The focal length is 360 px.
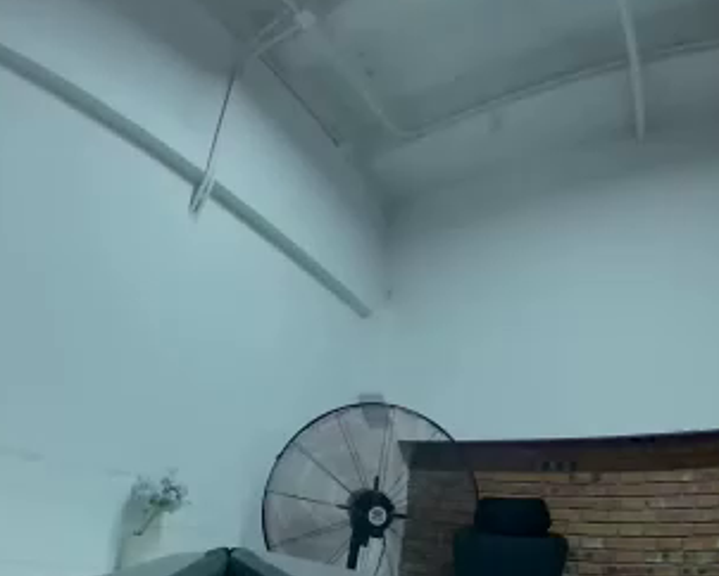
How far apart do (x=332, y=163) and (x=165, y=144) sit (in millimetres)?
1172

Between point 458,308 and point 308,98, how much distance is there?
1485mm

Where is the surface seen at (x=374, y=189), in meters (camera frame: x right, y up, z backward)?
(0.120, 0.685, -2.627)

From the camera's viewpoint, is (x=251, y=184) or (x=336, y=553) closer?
(x=336, y=553)

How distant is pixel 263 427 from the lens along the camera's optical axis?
1288 millimetres

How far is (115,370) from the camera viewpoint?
0.842 m

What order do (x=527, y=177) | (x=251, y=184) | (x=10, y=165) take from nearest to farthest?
(x=10, y=165) < (x=251, y=184) < (x=527, y=177)

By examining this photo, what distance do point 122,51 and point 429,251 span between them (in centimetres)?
192.6

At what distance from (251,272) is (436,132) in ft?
4.917

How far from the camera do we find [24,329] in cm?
64.8

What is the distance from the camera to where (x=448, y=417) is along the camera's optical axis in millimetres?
1828

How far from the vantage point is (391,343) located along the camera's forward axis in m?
2.181

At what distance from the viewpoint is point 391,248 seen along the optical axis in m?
2.538

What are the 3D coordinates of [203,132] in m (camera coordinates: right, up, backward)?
(-0.587, 0.662, -1.368)

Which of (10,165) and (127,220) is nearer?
(10,165)

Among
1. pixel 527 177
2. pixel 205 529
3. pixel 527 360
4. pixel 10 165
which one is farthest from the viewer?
pixel 527 177

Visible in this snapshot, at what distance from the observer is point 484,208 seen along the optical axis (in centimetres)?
233.6

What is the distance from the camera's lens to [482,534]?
4.628ft

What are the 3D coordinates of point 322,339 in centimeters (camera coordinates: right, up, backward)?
(-17.5, -24.9, -178.2)

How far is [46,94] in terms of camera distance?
0.863 metres

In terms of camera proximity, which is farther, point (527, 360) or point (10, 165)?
point (527, 360)

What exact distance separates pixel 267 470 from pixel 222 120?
1.500 metres

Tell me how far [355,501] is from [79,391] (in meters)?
0.998
